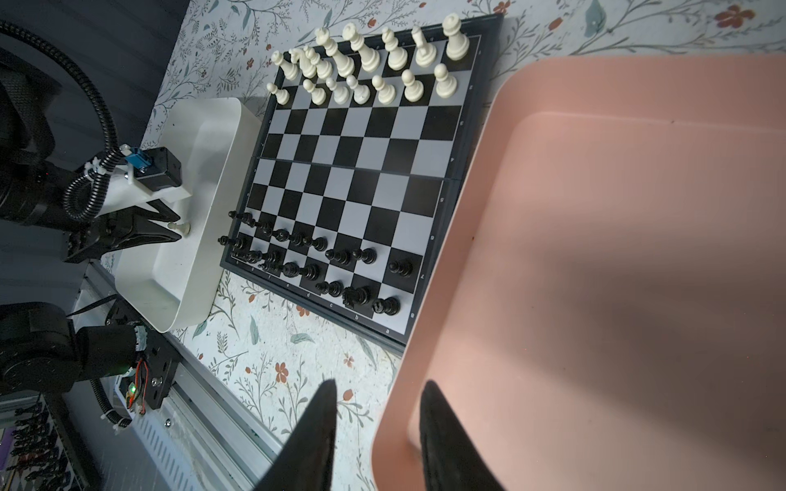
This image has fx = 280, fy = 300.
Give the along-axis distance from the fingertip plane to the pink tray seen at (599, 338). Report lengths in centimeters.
roughly 5.5 cm

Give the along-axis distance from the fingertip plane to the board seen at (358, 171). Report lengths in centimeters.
roughly 18.1 cm

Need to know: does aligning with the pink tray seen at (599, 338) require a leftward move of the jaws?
no

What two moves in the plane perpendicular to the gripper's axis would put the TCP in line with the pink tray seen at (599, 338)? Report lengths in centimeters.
right: 12.9 cm, down: 3.3 cm

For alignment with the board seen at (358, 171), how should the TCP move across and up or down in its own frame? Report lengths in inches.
left: 0.6 in, up: 1.1 in

